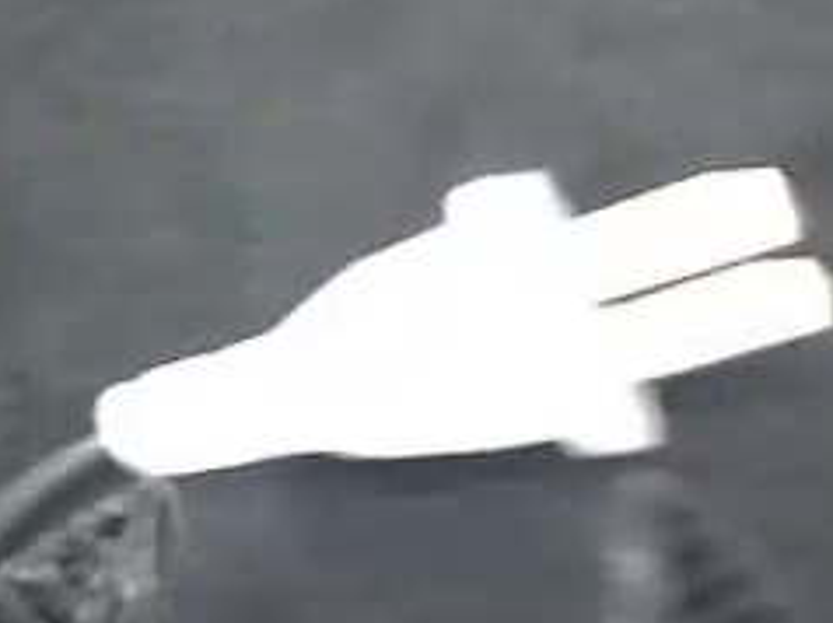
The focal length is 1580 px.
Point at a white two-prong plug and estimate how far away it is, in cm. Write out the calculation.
Position in the image: (460, 330)
Opposite edges: (458, 186), (471, 451)
Size in pixels = √((471 - 458)² + (451 - 186)²) = 265 px
Physical size ≈ 2.2 cm
Depth = focal length · physical size / size in pixels = 1580 · 2.2 / 265 = 13.1 cm
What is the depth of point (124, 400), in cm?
13.5
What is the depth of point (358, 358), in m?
0.129
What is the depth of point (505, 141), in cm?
12.7
